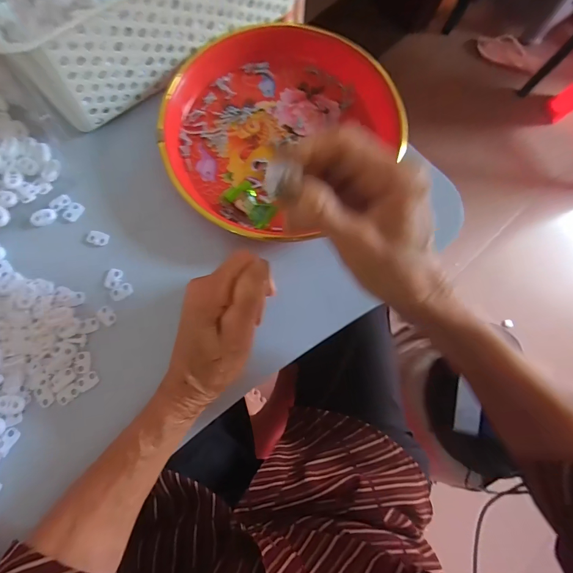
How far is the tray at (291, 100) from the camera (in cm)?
33.2
